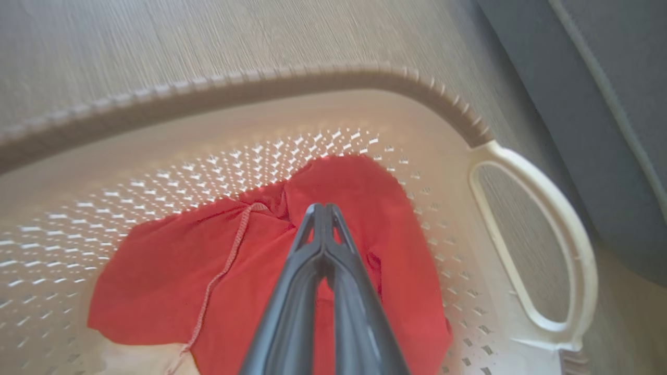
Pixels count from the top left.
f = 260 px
the camera and point <570, 107> less than 70 centimetres apart? True or false?
true
Calculate the distance from point <449, 39> to point <365, 169>. Report lengths in cm. A rough figure will do. Say it as you would aloud.
thirty-four centimetres
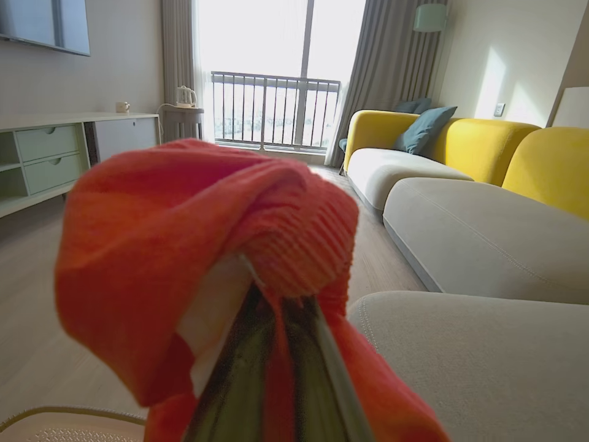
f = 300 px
the camera and point <188, 60> less than 100 centimetres apart? True or false?
false
Calculate the distance from point <557, 37> to point <292, 96>. Report lengths in cm. A rough figure will do. Say it as you would aloud.
two hundred sixty-two centimetres
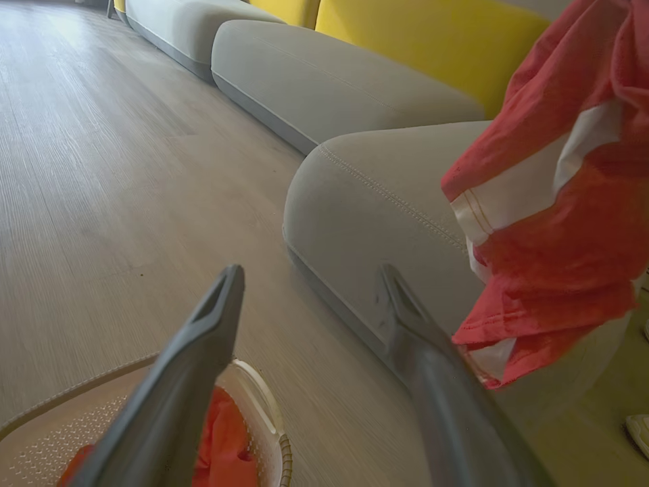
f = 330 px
the camera and point <163, 132> less than 50 centimetres apart? True or false?
false
Calculate the distance from point <140, 295> to point <251, 20>. Report lengths in cm. A rough figure will do. Say it as you would aloud.
one hundred thirty-eight centimetres
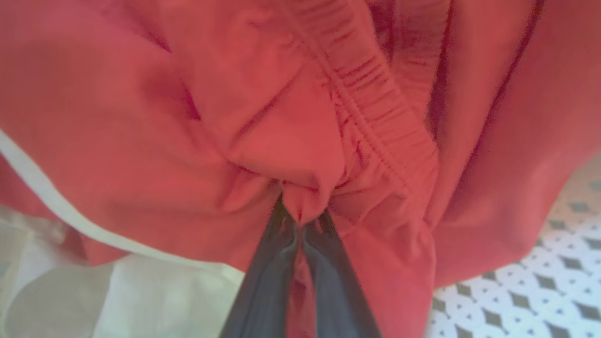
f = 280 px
the camera and point <109, 318> less than 30 centimetres apart? True or false?
true
Calculate the distance from point <562, 276> to point <594, 277>. Report lengths in cm. A rough figure will do. Say it as you would aloud.
one centimetre
